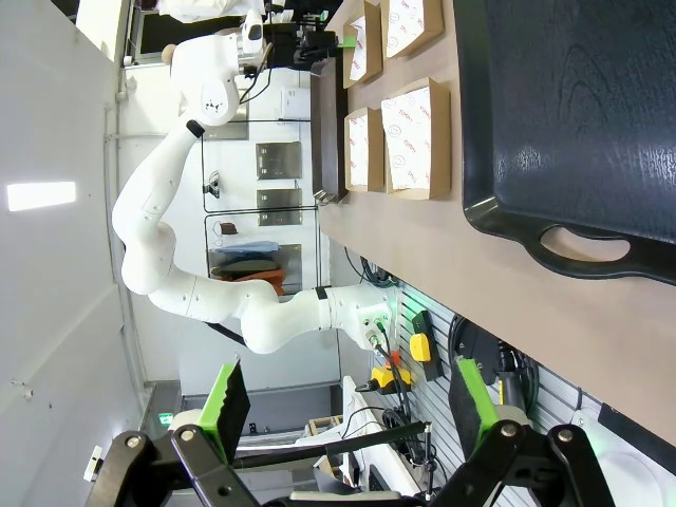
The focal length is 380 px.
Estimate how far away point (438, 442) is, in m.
0.773
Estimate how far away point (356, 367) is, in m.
3.933
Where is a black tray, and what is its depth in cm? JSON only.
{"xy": [568, 79], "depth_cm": 23.2}
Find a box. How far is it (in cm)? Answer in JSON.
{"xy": [374, 179], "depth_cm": 62.1}
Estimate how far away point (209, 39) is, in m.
0.598
